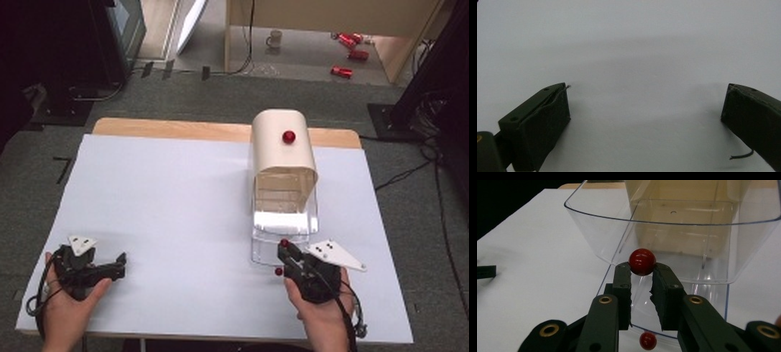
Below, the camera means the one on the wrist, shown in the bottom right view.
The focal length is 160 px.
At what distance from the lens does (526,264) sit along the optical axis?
0.326 meters

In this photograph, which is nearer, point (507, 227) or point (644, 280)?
point (644, 280)

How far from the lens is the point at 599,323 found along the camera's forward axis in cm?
5.6

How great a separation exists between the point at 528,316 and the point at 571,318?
0.255 feet

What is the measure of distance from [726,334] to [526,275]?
1.129ft

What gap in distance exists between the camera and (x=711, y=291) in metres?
0.208

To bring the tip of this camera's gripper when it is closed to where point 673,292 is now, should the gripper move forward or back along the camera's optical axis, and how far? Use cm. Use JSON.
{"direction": "back", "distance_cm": 3.9}

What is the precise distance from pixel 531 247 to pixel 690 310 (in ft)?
1.299

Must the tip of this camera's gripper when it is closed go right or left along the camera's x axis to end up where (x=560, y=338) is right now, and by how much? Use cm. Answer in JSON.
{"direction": "left", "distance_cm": 3.2}

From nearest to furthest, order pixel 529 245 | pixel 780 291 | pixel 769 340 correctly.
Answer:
pixel 769 340 → pixel 780 291 → pixel 529 245

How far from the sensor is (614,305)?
2.58 inches

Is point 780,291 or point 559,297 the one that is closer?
point 780,291

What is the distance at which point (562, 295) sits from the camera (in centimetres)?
25.4

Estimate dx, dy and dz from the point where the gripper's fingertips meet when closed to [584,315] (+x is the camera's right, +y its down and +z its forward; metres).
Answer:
(-0.073, 0.065, 0.112)

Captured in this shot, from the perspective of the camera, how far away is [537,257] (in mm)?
332

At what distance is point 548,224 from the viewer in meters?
0.417

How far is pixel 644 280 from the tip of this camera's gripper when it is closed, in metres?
0.129

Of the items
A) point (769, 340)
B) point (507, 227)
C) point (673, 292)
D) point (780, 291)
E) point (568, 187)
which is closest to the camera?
point (769, 340)

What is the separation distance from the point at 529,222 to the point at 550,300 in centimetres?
30.9

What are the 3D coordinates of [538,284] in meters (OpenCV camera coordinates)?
(-0.162, 0.035, 0.281)

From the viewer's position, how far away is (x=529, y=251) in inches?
13.90

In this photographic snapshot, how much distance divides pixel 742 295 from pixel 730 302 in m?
0.019

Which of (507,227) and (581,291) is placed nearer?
(581,291)

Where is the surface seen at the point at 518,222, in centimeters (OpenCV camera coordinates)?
(-32.4, -12.8, 45.7)

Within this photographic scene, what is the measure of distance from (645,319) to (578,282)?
0.427 feet

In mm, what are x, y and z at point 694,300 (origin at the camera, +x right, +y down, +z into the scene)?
(30, 16, 71)

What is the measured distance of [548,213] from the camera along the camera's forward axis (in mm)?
456
